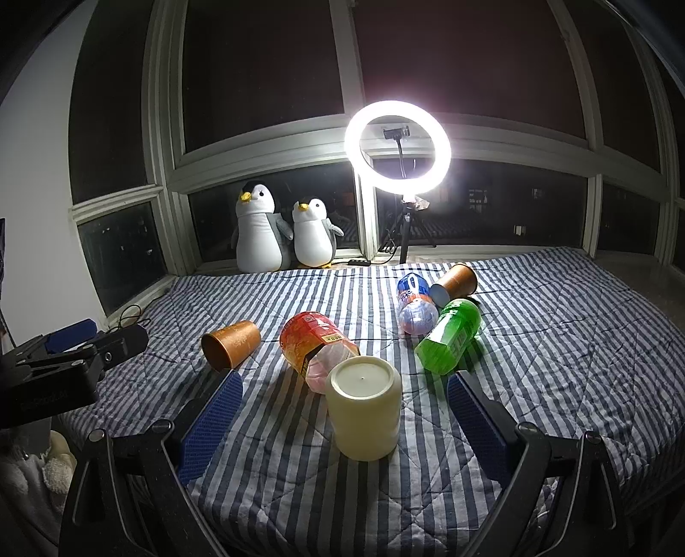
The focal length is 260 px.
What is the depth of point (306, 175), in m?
0.78
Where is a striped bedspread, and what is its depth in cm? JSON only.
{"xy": [557, 364], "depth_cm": 30.0}
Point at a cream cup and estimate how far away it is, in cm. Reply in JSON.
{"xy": [364, 411], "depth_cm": 20.8}
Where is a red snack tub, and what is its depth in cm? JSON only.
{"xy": [317, 343], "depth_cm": 31.3}
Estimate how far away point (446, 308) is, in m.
0.40
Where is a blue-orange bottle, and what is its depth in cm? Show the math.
Location: (413, 309)
Opposite edges: (398, 306), (434, 303)
Size in the image = sqrt((434 - 398)^2 + (306 - 303)^2) = 36 px
Real size ≈ 6.1 cm
Distance = focal length * real size / size in the image = 260 * 6.1 / 36 = 44.1 cm
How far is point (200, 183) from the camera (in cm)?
77.0
